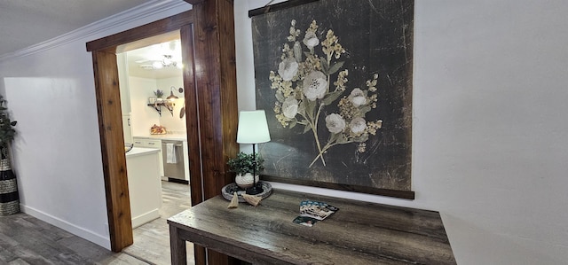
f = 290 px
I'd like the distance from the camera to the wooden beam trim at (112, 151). 268 cm
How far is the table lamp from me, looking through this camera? 173 cm
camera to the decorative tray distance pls 185 cm
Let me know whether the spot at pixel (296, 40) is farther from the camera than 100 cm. yes
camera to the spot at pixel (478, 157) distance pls 142 cm
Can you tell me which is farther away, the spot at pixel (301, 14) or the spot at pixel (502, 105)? the spot at pixel (301, 14)
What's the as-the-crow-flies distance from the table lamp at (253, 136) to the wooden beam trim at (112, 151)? 169 cm
